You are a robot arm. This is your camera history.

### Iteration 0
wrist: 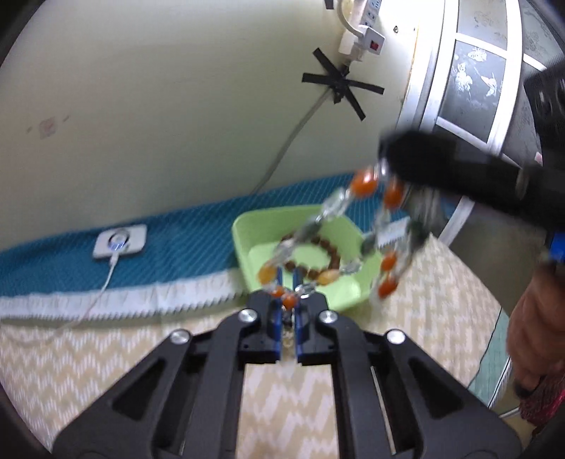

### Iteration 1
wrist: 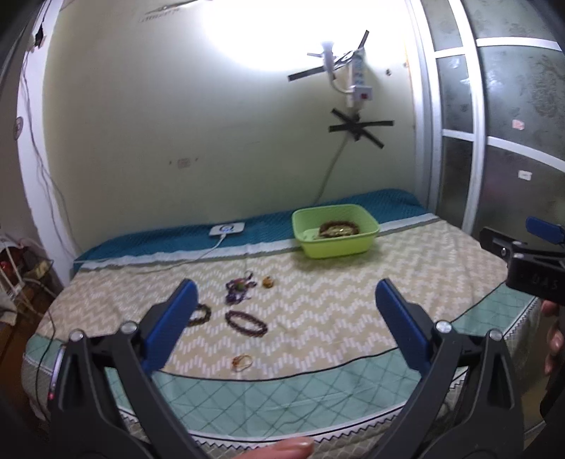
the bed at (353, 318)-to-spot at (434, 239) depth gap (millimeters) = 135
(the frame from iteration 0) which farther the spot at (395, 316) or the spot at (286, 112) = spot at (286, 112)
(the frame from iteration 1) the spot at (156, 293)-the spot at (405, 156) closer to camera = spot at (156, 293)
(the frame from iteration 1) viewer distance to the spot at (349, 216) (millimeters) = 547
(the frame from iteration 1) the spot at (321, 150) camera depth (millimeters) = 613
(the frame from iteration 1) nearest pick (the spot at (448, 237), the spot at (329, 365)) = spot at (329, 365)
